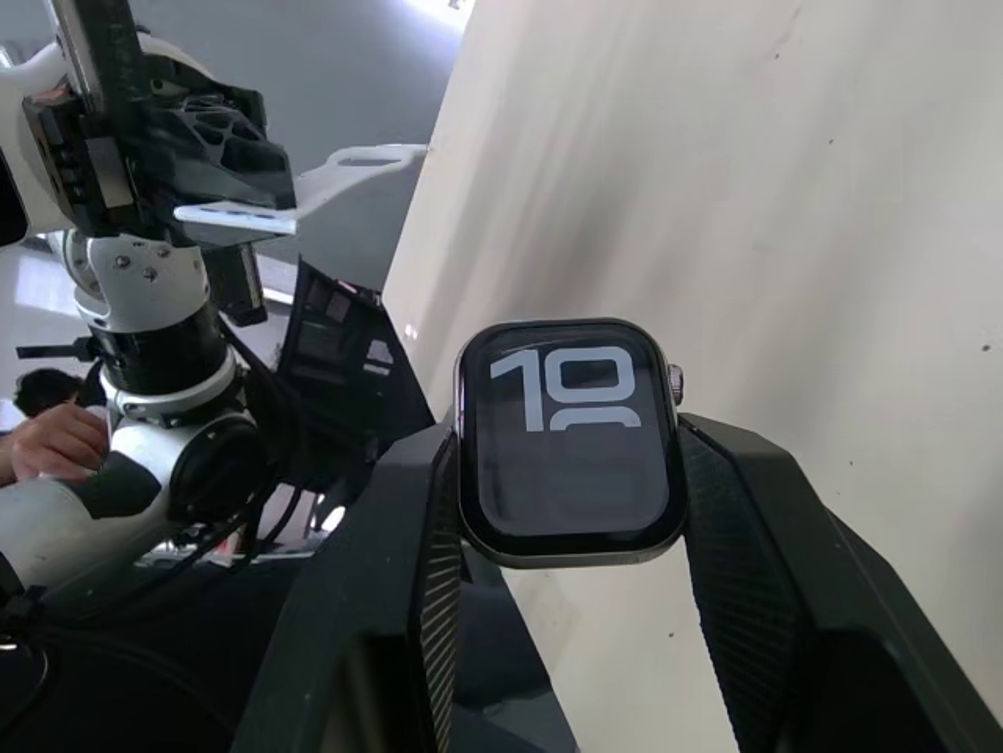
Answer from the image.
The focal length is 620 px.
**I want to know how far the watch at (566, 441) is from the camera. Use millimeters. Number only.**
95

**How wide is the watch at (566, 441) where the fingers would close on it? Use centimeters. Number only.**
3.4

